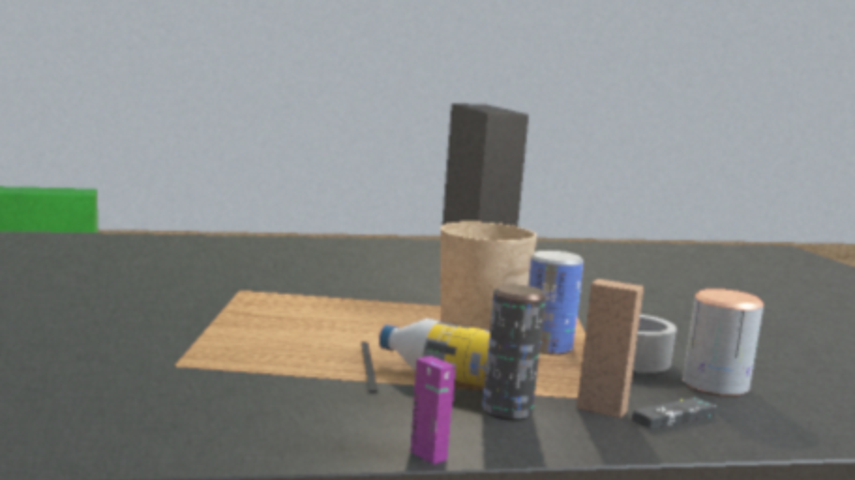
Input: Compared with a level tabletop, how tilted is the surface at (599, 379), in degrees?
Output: 90 deg
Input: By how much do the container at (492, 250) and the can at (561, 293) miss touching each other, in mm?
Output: 29 millimetres
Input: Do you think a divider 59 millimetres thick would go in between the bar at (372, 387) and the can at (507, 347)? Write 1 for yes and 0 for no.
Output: 1
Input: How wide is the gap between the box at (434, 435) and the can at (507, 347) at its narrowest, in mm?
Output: 116 millimetres
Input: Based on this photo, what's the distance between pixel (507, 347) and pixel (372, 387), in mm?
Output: 168 millimetres
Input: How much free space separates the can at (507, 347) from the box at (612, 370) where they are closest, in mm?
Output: 55 millimetres
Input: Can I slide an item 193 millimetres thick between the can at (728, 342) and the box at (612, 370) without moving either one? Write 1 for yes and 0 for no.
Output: 0
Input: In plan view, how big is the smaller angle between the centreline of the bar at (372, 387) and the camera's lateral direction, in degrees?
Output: 83 deg
